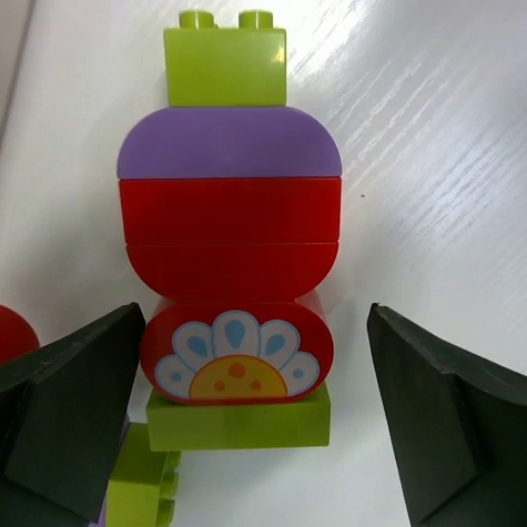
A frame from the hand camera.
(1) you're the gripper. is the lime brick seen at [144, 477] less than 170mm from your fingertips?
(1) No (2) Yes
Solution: (2)
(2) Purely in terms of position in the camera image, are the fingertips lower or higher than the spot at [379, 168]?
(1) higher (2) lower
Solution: (2)
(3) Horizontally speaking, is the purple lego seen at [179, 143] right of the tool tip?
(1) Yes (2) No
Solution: (2)
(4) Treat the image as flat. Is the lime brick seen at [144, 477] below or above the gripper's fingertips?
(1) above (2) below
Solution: (2)
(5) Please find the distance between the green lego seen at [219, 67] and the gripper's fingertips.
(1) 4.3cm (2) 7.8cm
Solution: (2)
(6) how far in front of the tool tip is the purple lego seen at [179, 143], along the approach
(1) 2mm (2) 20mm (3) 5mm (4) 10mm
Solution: (2)
